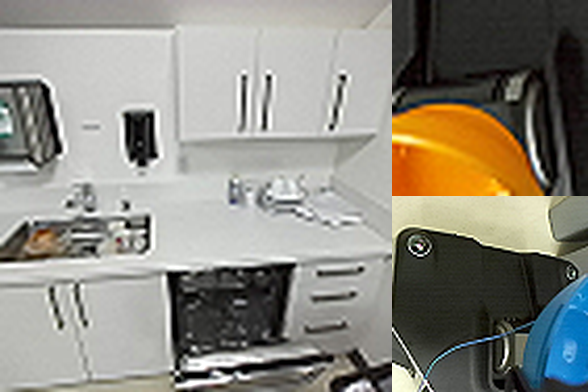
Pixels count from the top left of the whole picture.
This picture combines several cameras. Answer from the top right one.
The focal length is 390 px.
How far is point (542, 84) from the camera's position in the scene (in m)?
0.384

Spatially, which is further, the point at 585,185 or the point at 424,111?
the point at 585,185

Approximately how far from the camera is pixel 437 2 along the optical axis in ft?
1.836

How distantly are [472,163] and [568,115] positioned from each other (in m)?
0.320

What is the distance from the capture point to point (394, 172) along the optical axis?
162 mm

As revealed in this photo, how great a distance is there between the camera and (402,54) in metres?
0.535

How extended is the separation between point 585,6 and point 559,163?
16.7 centimetres

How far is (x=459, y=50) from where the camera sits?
1.742 ft

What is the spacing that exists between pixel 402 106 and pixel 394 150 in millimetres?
283

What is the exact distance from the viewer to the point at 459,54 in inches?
20.87

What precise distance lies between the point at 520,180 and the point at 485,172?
13mm

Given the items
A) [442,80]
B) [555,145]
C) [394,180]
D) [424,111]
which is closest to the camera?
[424,111]

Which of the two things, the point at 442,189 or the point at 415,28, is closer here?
the point at 442,189

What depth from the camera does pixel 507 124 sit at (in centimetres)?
35.0

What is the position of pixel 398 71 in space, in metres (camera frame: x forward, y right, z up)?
(0.533, -0.125, 0.036)

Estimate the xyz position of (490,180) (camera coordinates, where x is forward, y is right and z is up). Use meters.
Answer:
(0.149, 0.000, -0.030)

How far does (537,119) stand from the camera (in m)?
0.367
